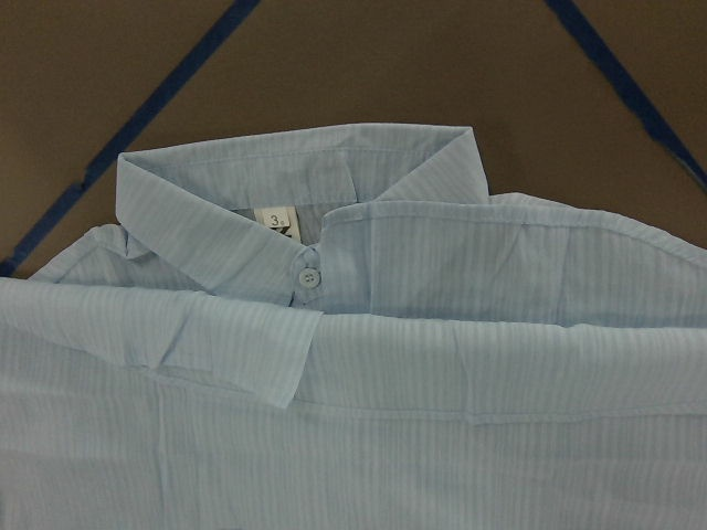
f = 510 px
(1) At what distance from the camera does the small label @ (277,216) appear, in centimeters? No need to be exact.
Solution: 28cm from the camera.
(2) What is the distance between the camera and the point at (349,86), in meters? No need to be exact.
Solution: Approximately 0.27m.
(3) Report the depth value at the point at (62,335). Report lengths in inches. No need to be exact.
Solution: Looks like 12in.
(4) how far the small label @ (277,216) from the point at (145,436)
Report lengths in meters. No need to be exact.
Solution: My estimate is 0.16m.
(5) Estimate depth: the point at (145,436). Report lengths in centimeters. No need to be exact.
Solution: 30cm.
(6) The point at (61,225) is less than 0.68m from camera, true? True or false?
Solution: True
